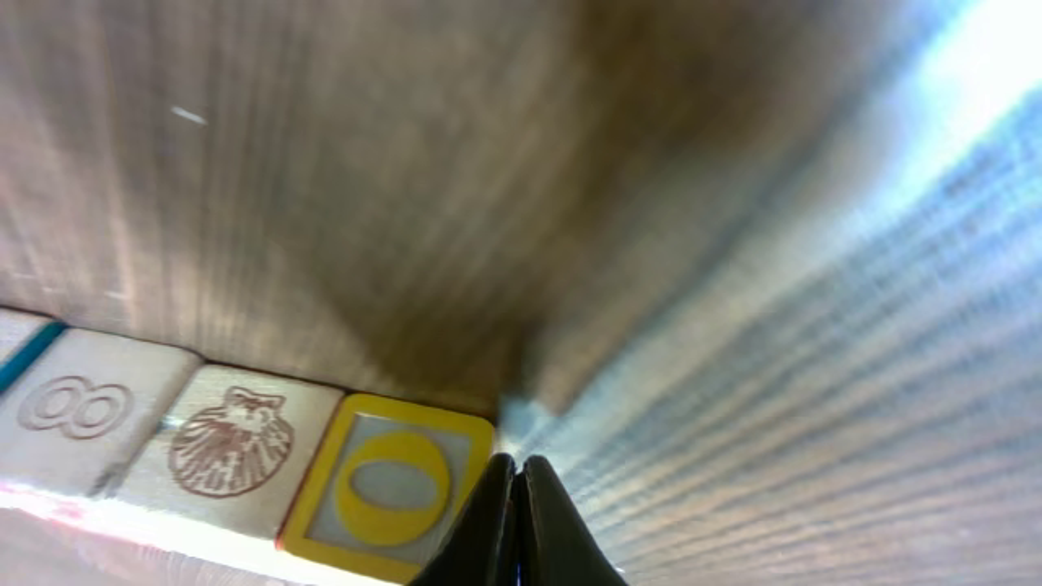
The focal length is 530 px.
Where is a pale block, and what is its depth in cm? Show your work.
Location: (215, 477)
Edge pixels: (181, 551), (255, 373)
Size in pixels = sqrt((255 - 181)^2 + (551 - 373)^2) = 193 px
Actual size: about 3.5 cm
Depth = focal length * actual size / size in pixels = 530 * 3.5 / 193 = 9.6 cm
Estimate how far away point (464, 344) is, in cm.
8.3
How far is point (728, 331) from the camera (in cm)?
6.8
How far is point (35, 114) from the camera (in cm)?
6.5
